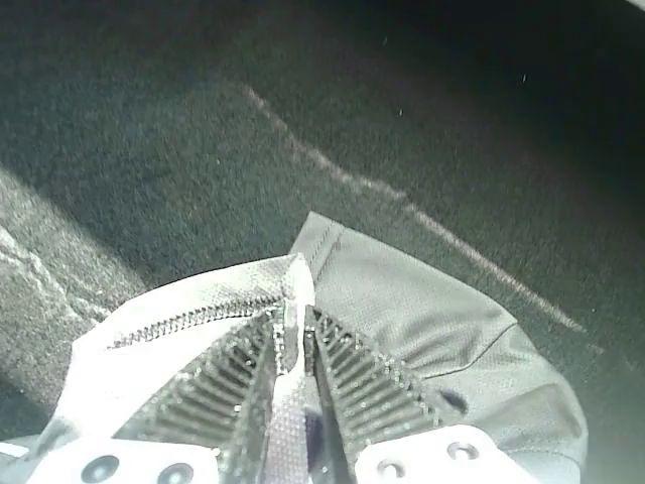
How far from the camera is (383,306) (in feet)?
0.692

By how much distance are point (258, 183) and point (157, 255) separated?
59 mm

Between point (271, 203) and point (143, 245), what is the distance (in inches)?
2.50

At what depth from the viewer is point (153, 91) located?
23.1 cm

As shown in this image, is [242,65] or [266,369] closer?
[266,369]

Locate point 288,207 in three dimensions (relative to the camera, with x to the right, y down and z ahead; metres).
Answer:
(-0.014, -0.014, 0.220)

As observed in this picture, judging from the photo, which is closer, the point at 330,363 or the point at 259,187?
the point at 330,363

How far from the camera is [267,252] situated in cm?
21.5

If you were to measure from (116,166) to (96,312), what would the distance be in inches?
2.75

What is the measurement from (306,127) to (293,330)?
129 millimetres

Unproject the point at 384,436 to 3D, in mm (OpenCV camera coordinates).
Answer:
(12, 36, 83)

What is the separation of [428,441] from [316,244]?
14.2 cm

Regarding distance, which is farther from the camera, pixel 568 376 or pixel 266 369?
pixel 568 376

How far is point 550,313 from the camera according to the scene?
213 millimetres

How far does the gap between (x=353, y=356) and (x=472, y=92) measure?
176mm

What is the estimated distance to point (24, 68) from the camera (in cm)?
23.8

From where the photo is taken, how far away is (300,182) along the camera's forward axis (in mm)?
222

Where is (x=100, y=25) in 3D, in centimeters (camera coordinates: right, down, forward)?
(-11.4, -11.0, 24.0)

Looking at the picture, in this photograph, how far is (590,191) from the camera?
0.224 meters

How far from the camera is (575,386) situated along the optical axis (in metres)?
0.206

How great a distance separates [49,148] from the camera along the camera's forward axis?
226 mm
